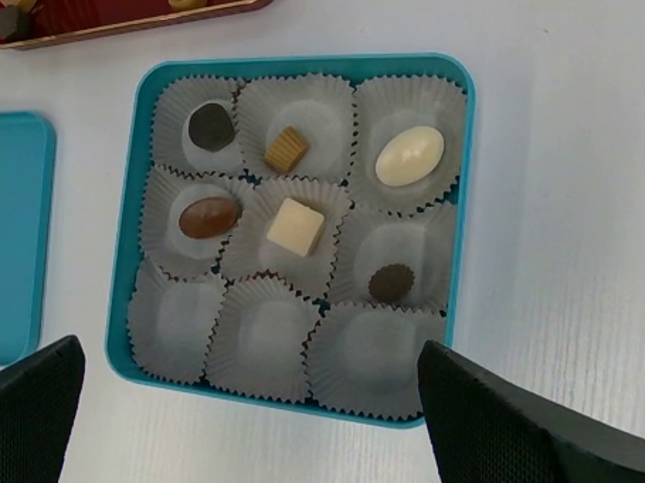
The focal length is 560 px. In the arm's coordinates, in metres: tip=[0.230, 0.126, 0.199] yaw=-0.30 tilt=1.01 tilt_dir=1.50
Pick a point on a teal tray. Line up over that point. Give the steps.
Teal tray: pixel (356, 68)
Going straight down, the gripper lands at: (356, 346)
Offset right in the picture ~ 0.006 m
Offset up in the picture ~ 0.149 m
Picture right, in the arm's axes = (cos(yaw), sin(yaw)) = (cos(-0.30), sin(-0.30)) = (0.955, -0.296)
Picture up, in the arm's axes = (-sin(yaw), cos(yaw)) = (0.296, 0.955)
Move = offset right * picture right + offset up * picture up = 0.006 * (0.955, -0.296) + 0.149 * (0.296, 0.955) = (0.050, 0.141) m
Target = tip + move = (0.230, 0.126) + (0.050, 0.141) = (0.280, 0.267) m
Length of the move = sqrt(0.050**2 + 0.141**2) = 0.150 m
Lined up before moving (within 0.02 m)? 0.150 >= 0.02, so no
